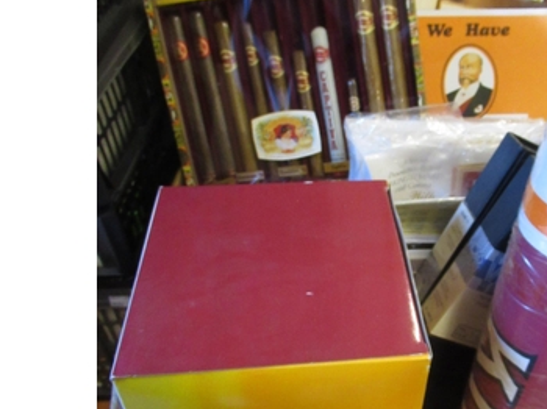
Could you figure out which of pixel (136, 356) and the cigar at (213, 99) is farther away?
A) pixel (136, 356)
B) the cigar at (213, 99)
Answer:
B) the cigar at (213, 99)
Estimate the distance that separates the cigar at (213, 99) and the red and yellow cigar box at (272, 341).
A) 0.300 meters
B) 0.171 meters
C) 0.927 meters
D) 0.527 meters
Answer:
A) 0.300 meters
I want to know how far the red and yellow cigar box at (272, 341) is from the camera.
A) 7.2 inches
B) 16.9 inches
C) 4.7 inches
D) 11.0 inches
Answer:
B) 16.9 inches
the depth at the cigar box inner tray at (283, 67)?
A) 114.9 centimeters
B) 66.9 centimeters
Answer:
B) 66.9 centimeters
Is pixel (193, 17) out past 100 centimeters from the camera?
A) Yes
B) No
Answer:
B) No
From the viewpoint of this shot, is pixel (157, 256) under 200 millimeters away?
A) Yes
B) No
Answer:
B) No
